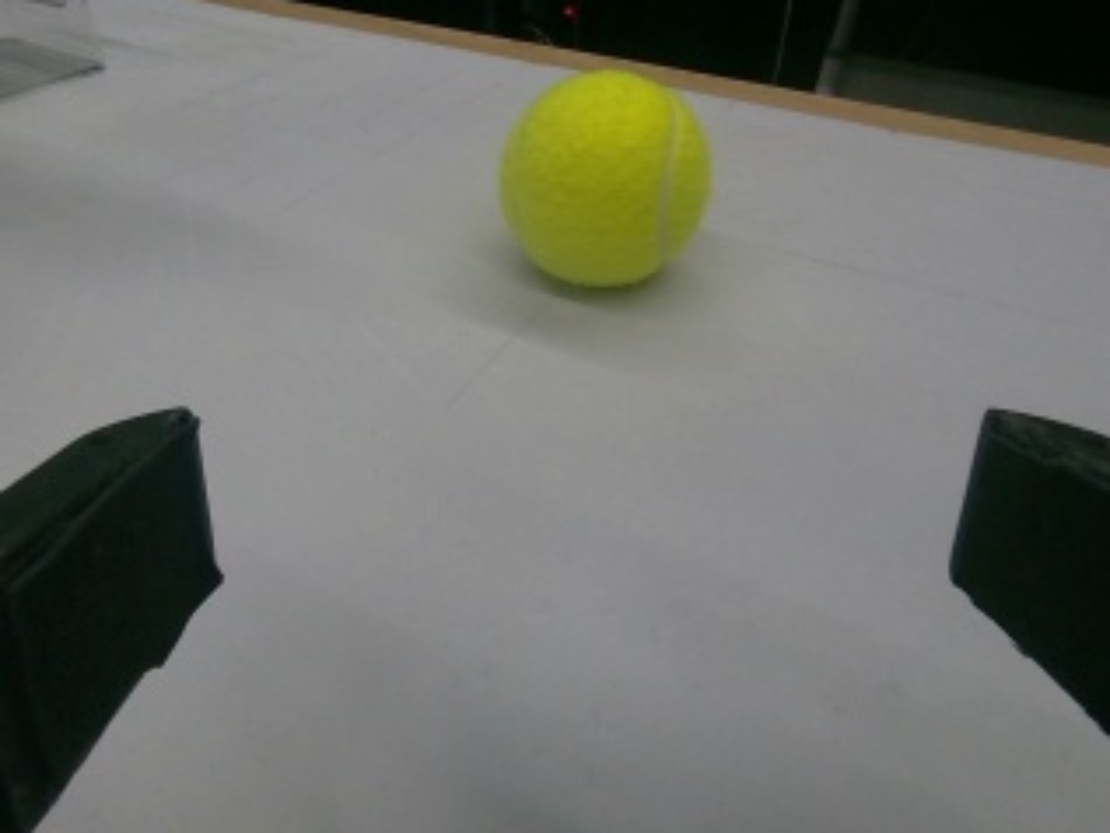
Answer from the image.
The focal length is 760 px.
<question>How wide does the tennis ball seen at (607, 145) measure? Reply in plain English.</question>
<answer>Width-wise, the tennis ball seen at (607, 145) comes in at 61 millimeters.</answer>
